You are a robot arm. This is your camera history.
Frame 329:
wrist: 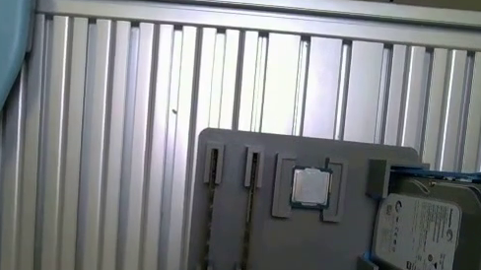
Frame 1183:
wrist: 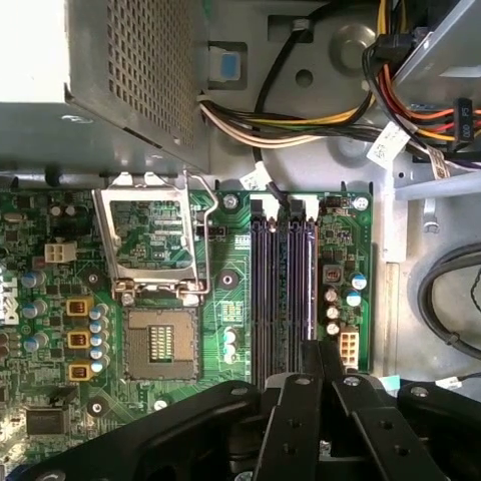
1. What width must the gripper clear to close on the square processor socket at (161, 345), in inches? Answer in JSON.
{"answer_in": 1.6}
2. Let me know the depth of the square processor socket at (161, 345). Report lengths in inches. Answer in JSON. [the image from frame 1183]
{"answer_in": 8.8}
